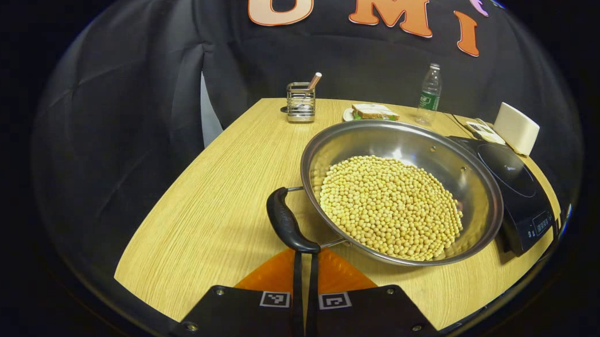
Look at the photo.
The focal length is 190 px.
- How far off is the spot at pixel 419,81 from whoever took this picture?
(a) 18 centimeters (b) 56 centimeters (c) 38 centimeters (d) 26 centimeters
- b
- Please report the distance between the lens and the spot at pixel 363,201.
(a) 22 centimeters (b) 45 centimeters (c) 89 centimeters (d) 178 centimeters
- a
- In this picture, how far from the camera is the spot at pixel 416,117?
(a) 48 centimeters (b) 34 centimeters (c) 17 centimeters (d) 24 centimeters
- a
- Can you tell if the spot at pixel 214,68 is more than 47 centimeters away from the camera?
(a) Yes (b) No
- a
- Which is the more distant of the spot at pixel 252,79 and the spot at pixel 151,167?
(a) the spot at pixel 252,79 (b) the spot at pixel 151,167
- a
- In this picture, how far from the camera is the spot at pixel 386,59?
(a) 151 centimeters (b) 53 centimeters (c) 90 centimeters
- b
- What's the as-the-crow-flies distance from the spot at pixel 214,68 to the spot at pixel 416,117?
(a) 52 centimeters (b) 82 centimeters
- b
- How far do you reckon the spot at pixel 386,59 is from the spot at pixel 419,81?
(a) 56 centimeters (b) 31 centimeters (c) 18 centimeters (d) 98 centimeters
- c
